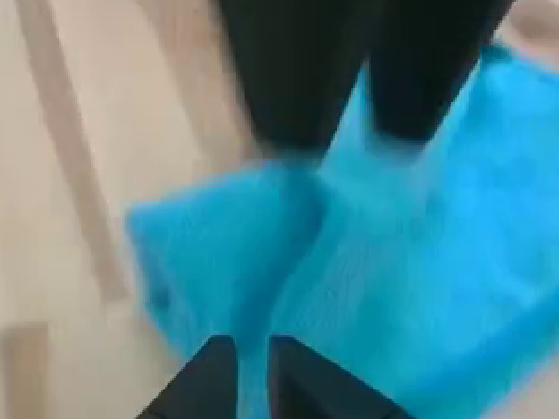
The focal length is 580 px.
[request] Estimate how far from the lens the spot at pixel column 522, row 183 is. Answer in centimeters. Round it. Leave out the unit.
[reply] 24
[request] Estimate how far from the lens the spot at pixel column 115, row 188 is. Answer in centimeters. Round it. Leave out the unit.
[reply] 22
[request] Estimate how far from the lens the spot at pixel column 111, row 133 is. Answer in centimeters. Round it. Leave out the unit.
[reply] 23
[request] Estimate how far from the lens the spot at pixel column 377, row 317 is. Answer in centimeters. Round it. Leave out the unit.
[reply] 20
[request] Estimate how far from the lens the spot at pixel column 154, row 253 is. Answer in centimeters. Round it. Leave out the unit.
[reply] 19
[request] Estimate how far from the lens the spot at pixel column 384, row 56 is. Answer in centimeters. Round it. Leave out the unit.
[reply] 13
